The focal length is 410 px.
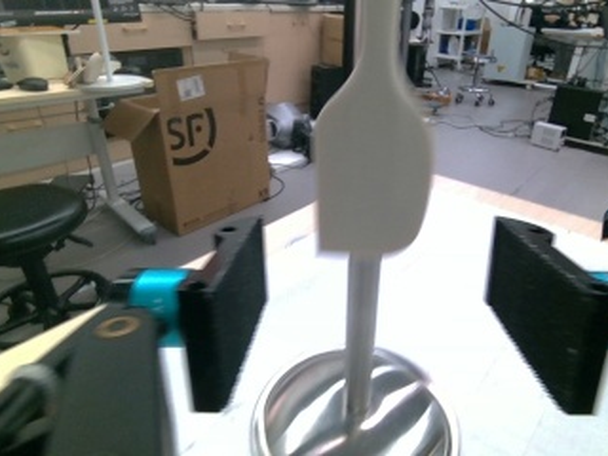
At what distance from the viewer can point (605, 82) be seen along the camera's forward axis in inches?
112.87

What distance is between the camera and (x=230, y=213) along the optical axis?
198.8cm

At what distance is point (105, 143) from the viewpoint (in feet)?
5.990

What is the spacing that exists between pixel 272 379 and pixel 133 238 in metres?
1.652

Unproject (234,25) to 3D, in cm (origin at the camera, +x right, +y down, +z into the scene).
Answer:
(-45.7, -134.9, 278.5)

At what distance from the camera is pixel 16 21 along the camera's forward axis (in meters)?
1.475

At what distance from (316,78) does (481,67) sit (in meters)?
2.680

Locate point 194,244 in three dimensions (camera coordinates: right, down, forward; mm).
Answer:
(-455, 68, 1781)

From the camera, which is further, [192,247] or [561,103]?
[561,103]

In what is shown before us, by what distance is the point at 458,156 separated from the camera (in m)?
2.766

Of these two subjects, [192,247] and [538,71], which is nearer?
[192,247]

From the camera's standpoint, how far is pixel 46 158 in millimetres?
1767

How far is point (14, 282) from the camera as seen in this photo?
4.639ft

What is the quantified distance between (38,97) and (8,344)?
0.704 metres

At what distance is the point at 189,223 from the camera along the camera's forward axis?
1.831m

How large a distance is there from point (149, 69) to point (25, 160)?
1049 mm

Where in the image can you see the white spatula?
[373, 171]

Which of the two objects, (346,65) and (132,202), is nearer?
(132,202)
